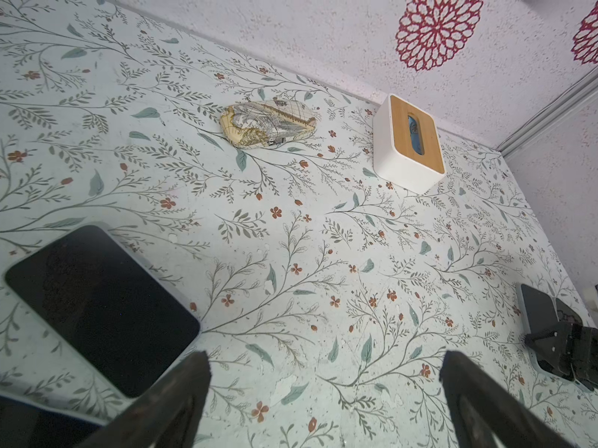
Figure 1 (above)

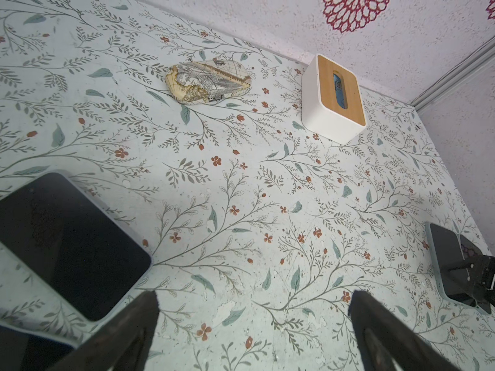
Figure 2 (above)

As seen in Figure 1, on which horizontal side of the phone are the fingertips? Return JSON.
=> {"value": "right"}
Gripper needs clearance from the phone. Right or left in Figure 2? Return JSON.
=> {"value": "right"}
